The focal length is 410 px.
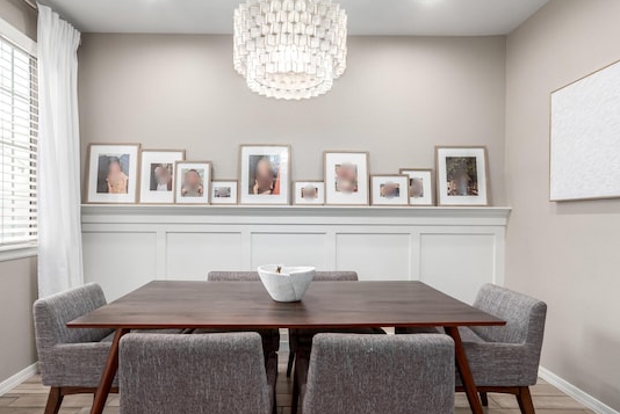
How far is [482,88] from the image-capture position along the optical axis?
342 cm

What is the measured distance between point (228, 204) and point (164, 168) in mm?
588

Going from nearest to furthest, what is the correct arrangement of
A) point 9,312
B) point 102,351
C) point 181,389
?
point 181,389
point 102,351
point 9,312

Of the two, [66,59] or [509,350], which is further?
[66,59]

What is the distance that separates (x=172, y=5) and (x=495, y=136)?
2.65 m

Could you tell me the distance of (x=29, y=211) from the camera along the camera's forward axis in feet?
8.98

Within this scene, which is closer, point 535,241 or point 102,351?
point 102,351

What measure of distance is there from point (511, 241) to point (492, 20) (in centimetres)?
167

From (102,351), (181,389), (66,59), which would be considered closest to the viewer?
(181,389)

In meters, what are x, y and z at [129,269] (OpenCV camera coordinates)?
(-1.44, 0.50, 3.20)

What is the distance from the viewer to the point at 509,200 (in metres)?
3.36

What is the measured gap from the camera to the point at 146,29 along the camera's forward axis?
3.19 meters

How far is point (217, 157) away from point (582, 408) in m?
2.93

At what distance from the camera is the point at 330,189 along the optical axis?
330 cm

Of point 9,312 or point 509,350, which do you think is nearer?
point 509,350

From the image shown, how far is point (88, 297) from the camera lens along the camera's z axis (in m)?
2.06

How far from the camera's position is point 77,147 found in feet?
9.89

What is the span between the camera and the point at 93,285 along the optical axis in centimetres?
216

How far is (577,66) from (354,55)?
1.52 m

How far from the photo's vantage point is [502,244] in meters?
3.38

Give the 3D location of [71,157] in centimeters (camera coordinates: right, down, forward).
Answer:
(-175, -37, 292)

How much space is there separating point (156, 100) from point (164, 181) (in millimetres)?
660

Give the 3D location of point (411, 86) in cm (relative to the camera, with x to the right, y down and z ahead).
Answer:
(81, -97, 339)
